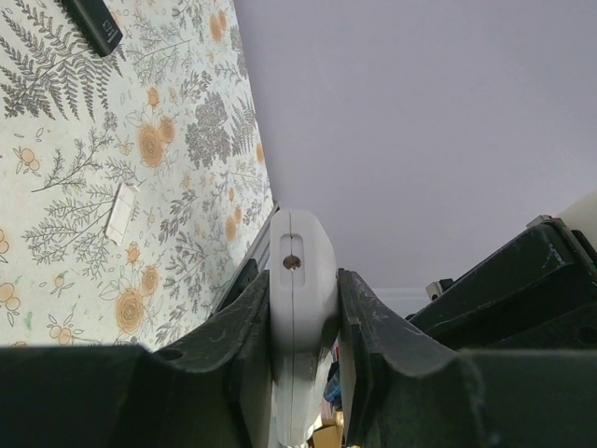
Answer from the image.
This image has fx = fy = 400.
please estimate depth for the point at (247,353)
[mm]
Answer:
The point at (247,353) sits about 74 mm away.
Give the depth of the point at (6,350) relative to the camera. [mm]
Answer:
36 mm or so.
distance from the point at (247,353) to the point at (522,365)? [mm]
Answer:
Around 52 mm, point to point.
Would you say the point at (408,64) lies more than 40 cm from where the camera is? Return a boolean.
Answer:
true
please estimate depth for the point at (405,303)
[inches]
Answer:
The point at (405,303) sits about 34.4 in away.
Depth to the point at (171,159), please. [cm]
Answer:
Around 47.4 cm.
